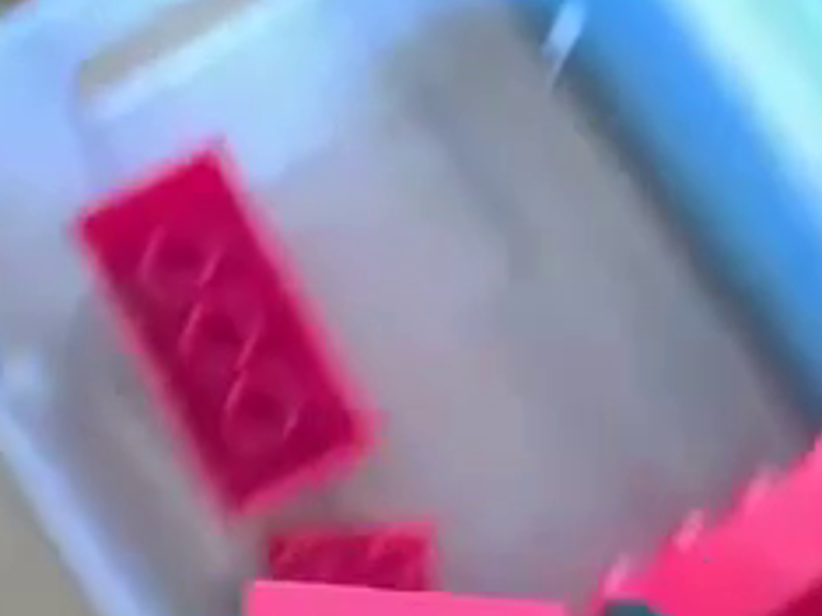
Tell me how wide the red block at x=208, y=306 is. Use cm.

3.1 centimeters

Length of the red block at x=208, y=306 (longest side) (cm)?

6.3 centimeters

What's the depth to the red block at x=208, y=306 (cm)?

20.6 centimeters

